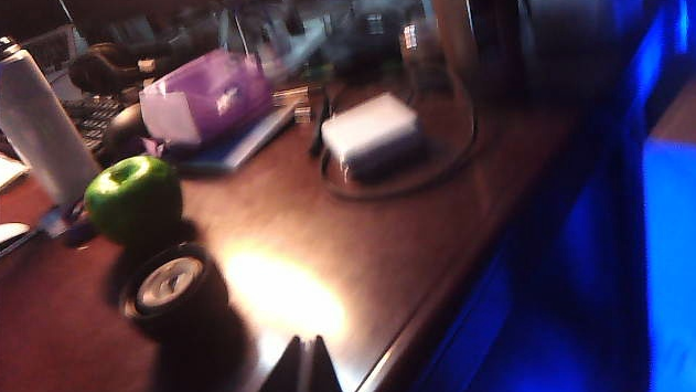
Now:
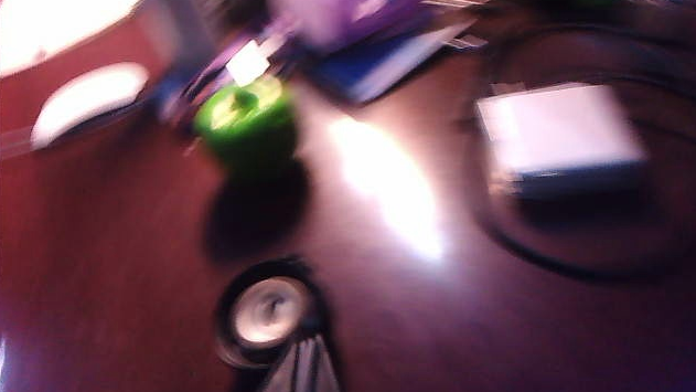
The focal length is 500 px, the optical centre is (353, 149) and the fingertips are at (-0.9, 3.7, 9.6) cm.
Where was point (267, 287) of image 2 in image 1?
[166, 268]
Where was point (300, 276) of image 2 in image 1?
[191, 253]
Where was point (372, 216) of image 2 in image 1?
[251, 225]
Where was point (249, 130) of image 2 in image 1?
[133, 186]
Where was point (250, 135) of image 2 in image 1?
[135, 189]
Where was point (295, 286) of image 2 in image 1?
[188, 261]
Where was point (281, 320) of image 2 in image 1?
[182, 284]
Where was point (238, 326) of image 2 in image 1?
[146, 301]
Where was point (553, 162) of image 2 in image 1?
[364, 142]
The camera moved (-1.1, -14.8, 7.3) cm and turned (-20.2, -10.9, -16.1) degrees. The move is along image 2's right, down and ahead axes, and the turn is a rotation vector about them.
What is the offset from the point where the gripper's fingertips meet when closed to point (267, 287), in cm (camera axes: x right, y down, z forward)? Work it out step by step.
In image 1: (166, 268)
Lens distortion: small
With the camera's turn undone = (166, 268) rotated by (20.2, 10.9, 16.1) degrees = (269, 49)
Disparity in y = 49 - 287 = -238 px
Pixels from centre = 49 - 149 = -100 px
Depth = (focal length · move down - pixels from centre · move ahead) / disparity = (500 · (-14.8) - (-100) · 7.3) / (-238) = (-7400 - (-730)) / (-238) = -6670 / (-238) = 28.0 cm
Right of the camera = (x - centre x) · depth / focal length = (267 - 353) · 28.0 / 500 = -4.8 cm
Down from the camera = (y - centre y) · depth / focal length = (287 - 149) · 28.0 / 500 = 7.7 cm
From the fingertips = (right, down, depth) - fingertips = (-4.8, 7.7, 28.0) - (-0.9, 3.7, 9.6) = (-3.9, 4.0, 18.4) cm
Would closing now pinch that exact spot? no
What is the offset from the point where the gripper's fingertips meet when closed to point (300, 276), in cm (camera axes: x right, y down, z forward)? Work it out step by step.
In image 1: (191, 253)
Lens distortion: small
With the camera's turn undone = (191, 253) rotated by (20.2, 10.9, 16.1) degrees = (294, 42)
Disparity in y = 42 - 276 = -234 px
Pixels from centre = 42 - 149 = -107 px
Depth = (focal length · move down - pixels from centre · move ahead) / disparity = (500 · (-14.8) - (-107) · 7.3) / (-234) = (-7400 - (-781.1)) / (-234) = -6618.9 / (-234) = 28.3 cm
Right of the camera = (x - centre x) · depth / focal length = (300 - 353) · 28.3 / 500 = -3.0 cm
Down from the camera = (y - centre y) · depth / focal length = (276 - 149) · 28.3 / 500 = 7.2 cm
From the fingertips = (right, down, depth) - fingertips = (-3.0, 7.2, 28.3) - (-0.9, 3.7, 9.6) = (-2.1, 3.5, 18.7) cm
Would closing now pinch that exact spot? no
